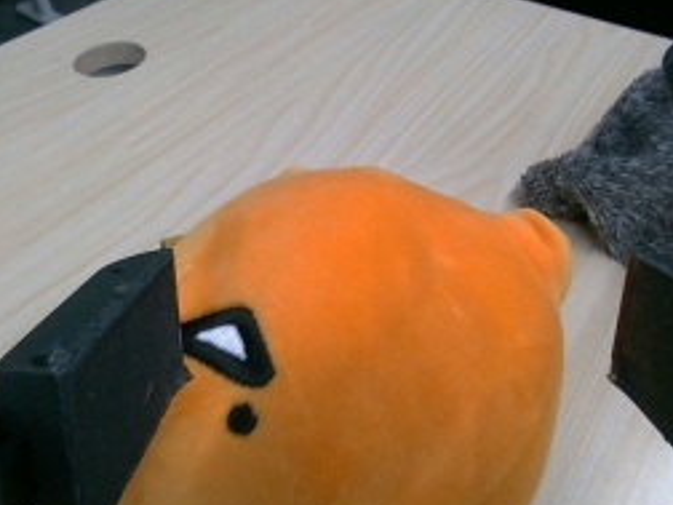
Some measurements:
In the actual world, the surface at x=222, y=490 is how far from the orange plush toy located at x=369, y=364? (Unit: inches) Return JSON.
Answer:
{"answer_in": 1.5}
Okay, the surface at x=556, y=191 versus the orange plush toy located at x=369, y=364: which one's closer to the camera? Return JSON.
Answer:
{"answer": "orange plush toy located at x=369, y=364"}
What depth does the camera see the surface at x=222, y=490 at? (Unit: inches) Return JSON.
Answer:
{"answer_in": 4.3}
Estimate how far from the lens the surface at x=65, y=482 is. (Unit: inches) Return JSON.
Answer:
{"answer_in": 2.6}
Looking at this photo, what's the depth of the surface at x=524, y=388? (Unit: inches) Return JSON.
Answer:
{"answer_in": 5.2}
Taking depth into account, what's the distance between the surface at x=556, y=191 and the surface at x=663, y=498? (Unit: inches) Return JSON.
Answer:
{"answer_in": 5.4}
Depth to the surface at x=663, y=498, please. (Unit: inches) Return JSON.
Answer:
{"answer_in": 7.7}
